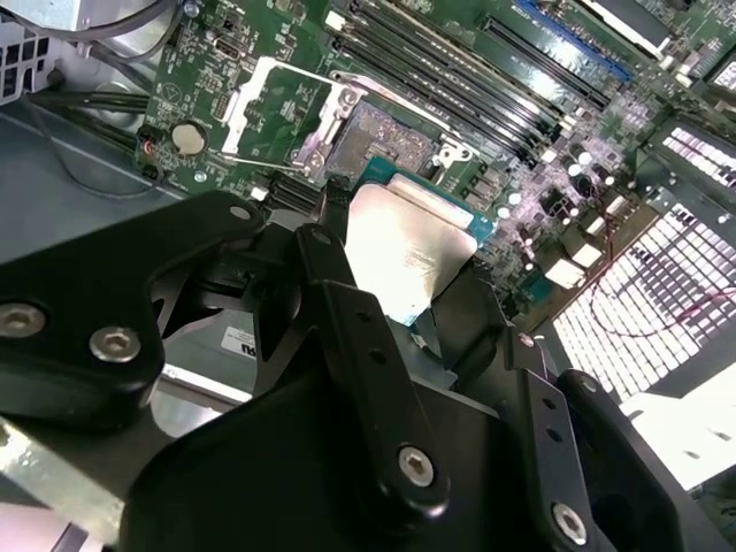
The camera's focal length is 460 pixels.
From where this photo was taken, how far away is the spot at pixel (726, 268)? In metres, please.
It's 0.229 metres away.
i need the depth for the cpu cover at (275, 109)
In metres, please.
I'd say 0.284 metres.
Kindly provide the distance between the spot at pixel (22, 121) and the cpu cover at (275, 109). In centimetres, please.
My estimate is 16.1 centimetres.
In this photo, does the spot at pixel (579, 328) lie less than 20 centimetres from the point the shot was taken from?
Nope
